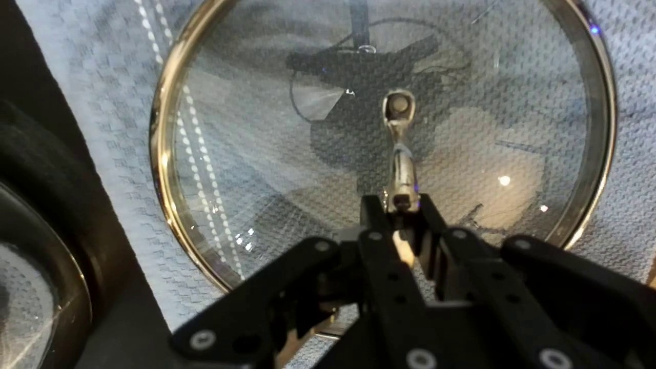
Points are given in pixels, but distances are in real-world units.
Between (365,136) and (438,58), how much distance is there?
0.054 metres

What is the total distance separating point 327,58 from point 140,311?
0.221 m

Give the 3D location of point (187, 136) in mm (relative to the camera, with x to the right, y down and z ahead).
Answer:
(-78, -27, 207)

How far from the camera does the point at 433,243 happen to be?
136mm

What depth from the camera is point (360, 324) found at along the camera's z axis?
90mm

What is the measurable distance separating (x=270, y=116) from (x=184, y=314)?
0.165 m

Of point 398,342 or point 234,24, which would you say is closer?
point 398,342

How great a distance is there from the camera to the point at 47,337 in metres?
0.245

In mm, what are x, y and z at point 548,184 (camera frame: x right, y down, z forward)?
(124, -1, 214)

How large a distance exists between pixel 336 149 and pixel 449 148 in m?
0.061

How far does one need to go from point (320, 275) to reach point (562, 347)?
0.063 metres

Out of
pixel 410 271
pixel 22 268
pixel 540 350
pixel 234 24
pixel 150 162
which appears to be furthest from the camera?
pixel 22 268

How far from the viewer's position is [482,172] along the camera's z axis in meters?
0.212

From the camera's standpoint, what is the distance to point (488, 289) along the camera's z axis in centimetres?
9.2

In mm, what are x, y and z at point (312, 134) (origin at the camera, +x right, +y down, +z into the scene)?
(-9, -28, 205)

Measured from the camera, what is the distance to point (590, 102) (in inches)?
7.49

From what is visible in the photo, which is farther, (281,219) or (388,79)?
(281,219)

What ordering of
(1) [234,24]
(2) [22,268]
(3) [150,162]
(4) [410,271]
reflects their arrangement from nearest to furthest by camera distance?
1. (4) [410,271]
2. (1) [234,24]
3. (3) [150,162]
4. (2) [22,268]

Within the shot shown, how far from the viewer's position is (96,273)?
0.834ft

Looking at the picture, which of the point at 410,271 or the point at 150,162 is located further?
the point at 150,162

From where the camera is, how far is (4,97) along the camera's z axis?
198 mm

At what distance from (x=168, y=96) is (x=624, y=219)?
269 millimetres

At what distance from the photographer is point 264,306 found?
9.3 centimetres
